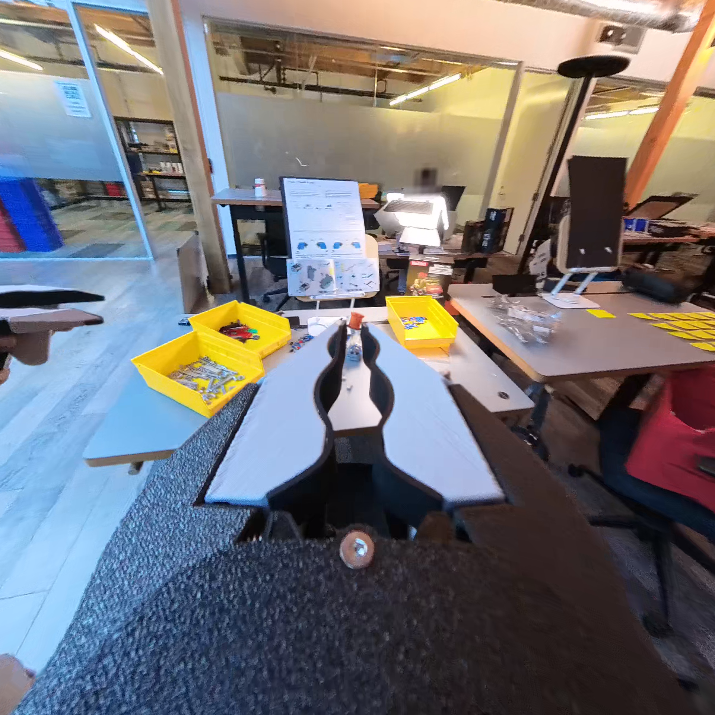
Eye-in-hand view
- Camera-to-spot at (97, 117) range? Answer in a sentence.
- Looking through the camera, the spot at (97, 117) is about 3.27 m away.
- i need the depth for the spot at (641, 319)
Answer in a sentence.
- Along the camera's viewing axis, the spot at (641, 319) is 1.28 m out.
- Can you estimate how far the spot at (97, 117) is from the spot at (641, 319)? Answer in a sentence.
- Measured in 3D, the distance from the spot at (641, 319) to the spot at (97, 117) is 5.14 m.
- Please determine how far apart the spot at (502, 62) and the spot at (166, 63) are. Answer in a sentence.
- As the crow flies, the spot at (502, 62) to the spot at (166, 63) is 3.81 m.
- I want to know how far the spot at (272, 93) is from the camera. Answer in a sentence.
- The distance from the camera to the spot at (272, 93) is 3.48 m.
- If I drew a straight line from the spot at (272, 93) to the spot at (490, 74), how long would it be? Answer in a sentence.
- A straight line from the spot at (272, 93) to the spot at (490, 74) would be 2.78 m long.
